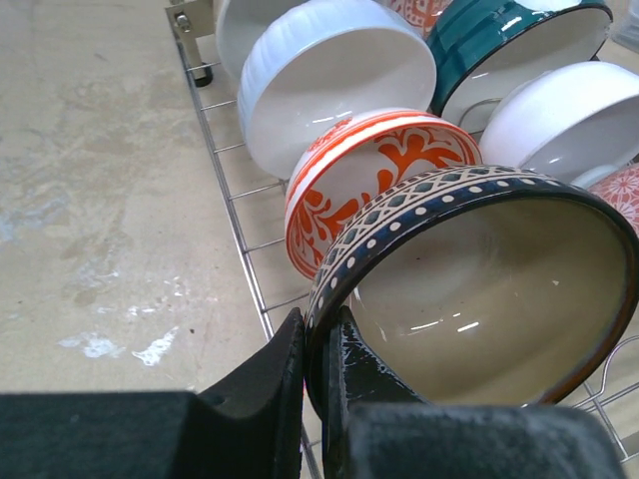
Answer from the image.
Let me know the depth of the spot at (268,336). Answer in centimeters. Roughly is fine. I'd estimate 29 cm.
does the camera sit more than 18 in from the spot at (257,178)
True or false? False.
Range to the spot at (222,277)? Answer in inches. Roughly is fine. Roughly 12 in from the viewpoint.
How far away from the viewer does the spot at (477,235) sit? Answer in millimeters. I'd estimate 161 mm.
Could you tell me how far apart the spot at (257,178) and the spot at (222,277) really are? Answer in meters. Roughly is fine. About 0.08 m.
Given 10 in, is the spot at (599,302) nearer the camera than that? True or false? True.
